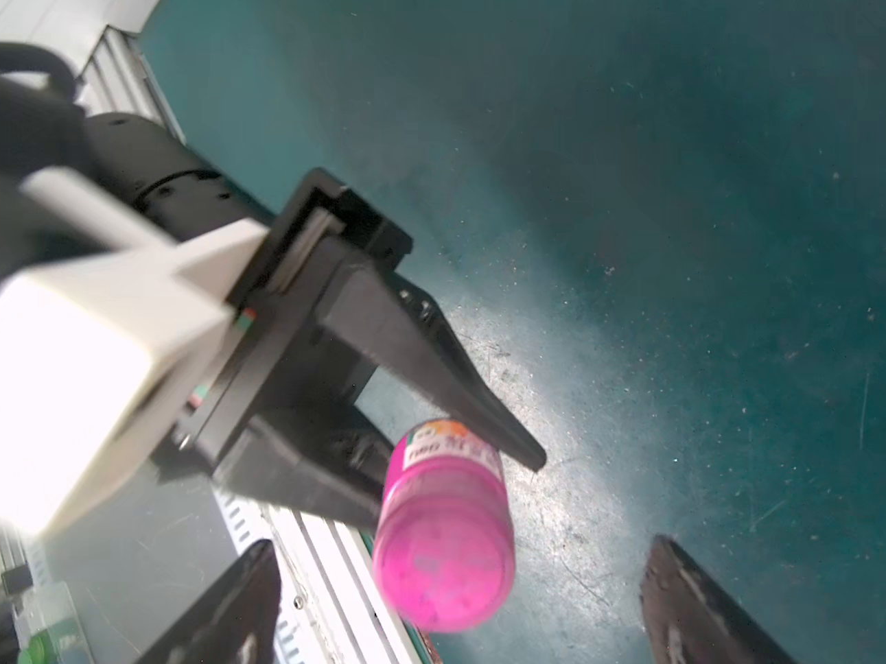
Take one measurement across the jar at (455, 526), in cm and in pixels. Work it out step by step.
Real span ≈ 3.2 cm
Opposite edges: (377, 526), (513, 526)
Span in pixels = 513 - 377 = 136 px
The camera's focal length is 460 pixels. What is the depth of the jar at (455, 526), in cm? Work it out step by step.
Distance from the camera = focal length · real span / span in pixels = 460 · 3.2 / 136 = 10.8 cm
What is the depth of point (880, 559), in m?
0.228
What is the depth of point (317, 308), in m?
0.136
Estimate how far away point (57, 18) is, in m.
0.483
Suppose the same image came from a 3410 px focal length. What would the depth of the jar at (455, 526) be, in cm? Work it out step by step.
Distance from the camera = focal length · real span / span in pixels = 3410 · 3.2 / 136 = 80.2 cm
